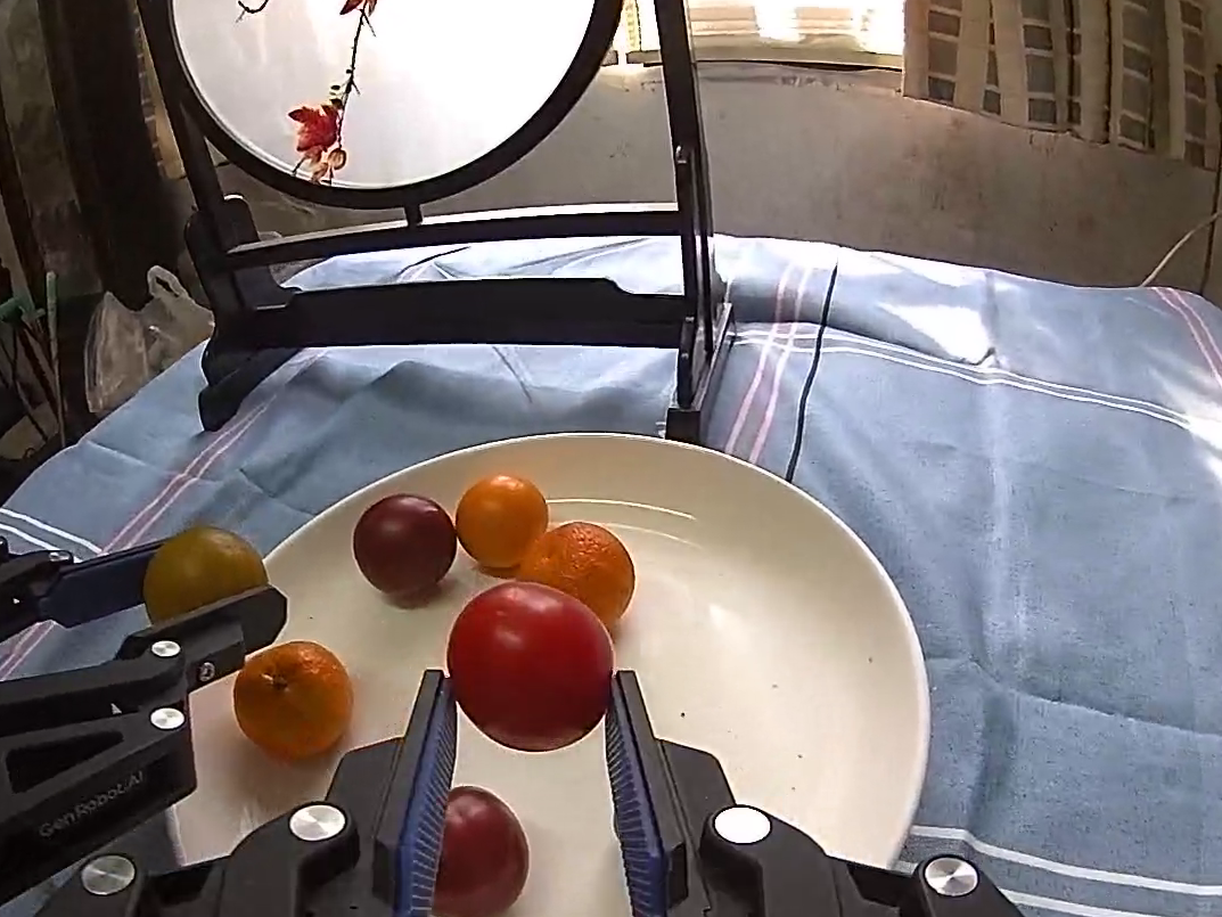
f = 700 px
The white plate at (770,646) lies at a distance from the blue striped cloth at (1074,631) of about 13 centimeters.
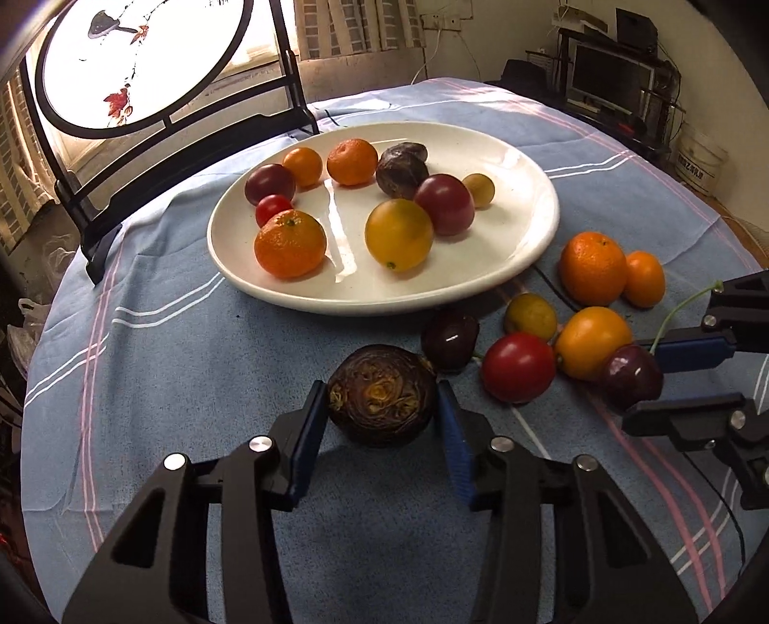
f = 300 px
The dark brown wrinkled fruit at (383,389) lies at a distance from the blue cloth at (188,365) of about 12 centimeters.
